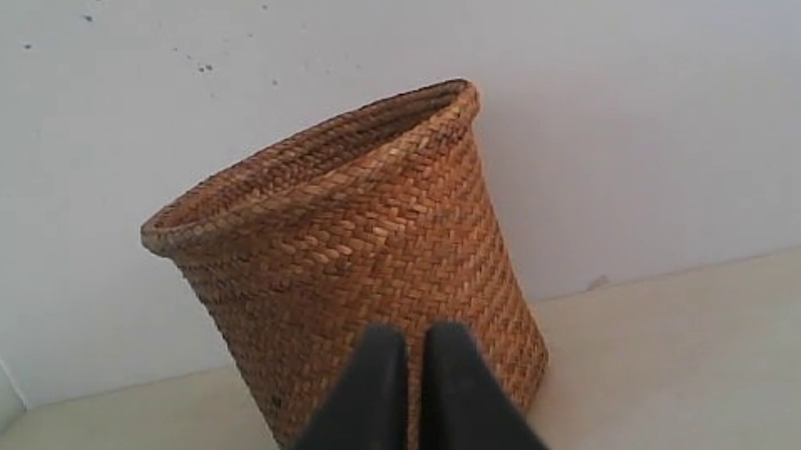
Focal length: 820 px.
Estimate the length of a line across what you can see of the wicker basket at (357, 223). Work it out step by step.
Physical span ≈ 21.1 cm
Edge pixels: (245, 382), (493, 214)
Span in the image = √((493 - 245)² + (382 - 214)²) = 300 px
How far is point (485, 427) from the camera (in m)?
0.09
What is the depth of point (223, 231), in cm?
49.7
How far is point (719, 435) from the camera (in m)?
0.51
